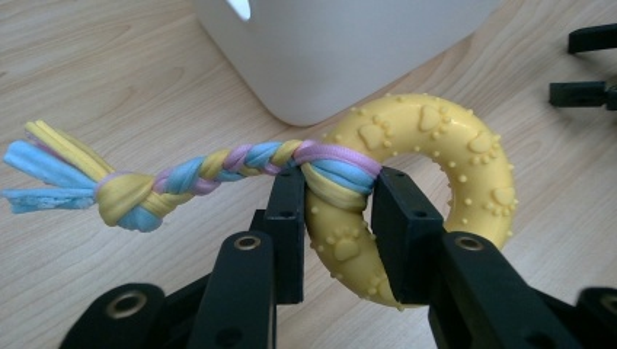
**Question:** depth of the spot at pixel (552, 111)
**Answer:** Estimated at 30.5 cm.

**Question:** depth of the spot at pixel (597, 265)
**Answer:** Estimated at 25.1 cm.

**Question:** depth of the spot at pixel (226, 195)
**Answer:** Estimated at 23.2 cm.

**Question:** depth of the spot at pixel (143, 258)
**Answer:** Estimated at 20.9 cm.

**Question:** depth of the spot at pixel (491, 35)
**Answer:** Estimated at 33.1 cm.

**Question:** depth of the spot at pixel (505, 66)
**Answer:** Estimated at 31.9 cm.

